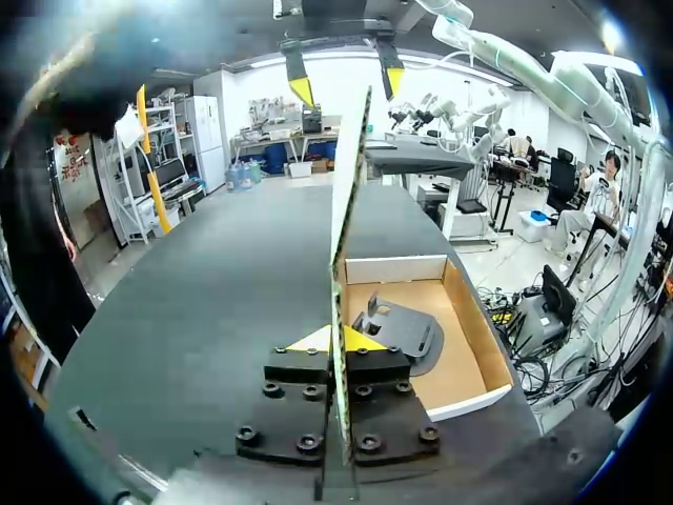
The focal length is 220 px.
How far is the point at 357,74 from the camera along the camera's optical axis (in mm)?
3570

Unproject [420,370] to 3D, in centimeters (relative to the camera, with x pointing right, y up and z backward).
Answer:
(7.6, -11.5, -17.3)

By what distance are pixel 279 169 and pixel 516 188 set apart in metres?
4.983

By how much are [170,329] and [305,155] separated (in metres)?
4.441

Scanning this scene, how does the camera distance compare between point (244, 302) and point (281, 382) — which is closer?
point (281, 382)

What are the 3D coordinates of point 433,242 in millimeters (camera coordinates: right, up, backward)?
(175, 8, -381)

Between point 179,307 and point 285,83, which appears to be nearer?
point 179,307

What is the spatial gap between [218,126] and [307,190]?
4287mm

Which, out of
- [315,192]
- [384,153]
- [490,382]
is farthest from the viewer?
[384,153]

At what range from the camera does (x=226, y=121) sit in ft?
11.823

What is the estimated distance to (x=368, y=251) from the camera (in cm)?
36.3

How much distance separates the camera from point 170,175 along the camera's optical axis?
1.398 meters

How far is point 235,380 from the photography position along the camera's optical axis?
17.7cm

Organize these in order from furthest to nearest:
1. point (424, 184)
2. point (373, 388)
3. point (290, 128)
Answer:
point (290, 128), point (424, 184), point (373, 388)

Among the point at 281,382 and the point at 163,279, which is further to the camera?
the point at 163,279

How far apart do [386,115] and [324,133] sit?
1.395 metres

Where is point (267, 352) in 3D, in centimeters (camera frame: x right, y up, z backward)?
(-7.5, -11.3, -20.9)

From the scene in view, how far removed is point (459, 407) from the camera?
110 millimetres

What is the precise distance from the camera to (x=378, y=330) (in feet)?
0.685

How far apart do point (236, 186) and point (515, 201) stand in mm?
4767

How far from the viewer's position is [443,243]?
375 mm

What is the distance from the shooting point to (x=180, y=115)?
103.32 inches

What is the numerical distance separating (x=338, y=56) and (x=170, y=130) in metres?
3.468
